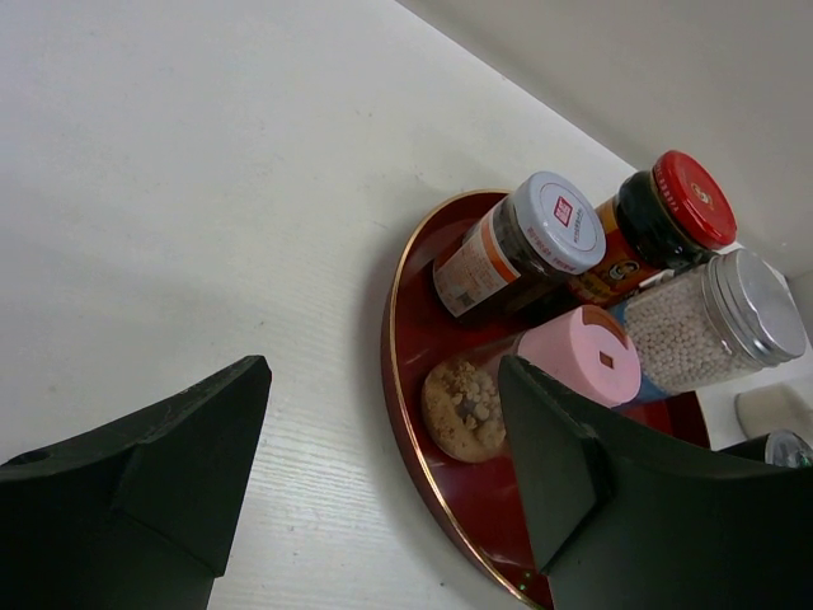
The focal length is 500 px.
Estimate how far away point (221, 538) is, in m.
0.112
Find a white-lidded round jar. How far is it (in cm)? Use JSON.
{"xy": [720, 323], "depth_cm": 22.9}
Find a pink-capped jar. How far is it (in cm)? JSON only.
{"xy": [582, 348], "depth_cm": 21.0}
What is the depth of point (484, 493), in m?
0.284
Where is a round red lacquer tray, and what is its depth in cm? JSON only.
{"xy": [473, 498], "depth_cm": 27.8}
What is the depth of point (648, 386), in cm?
26.5
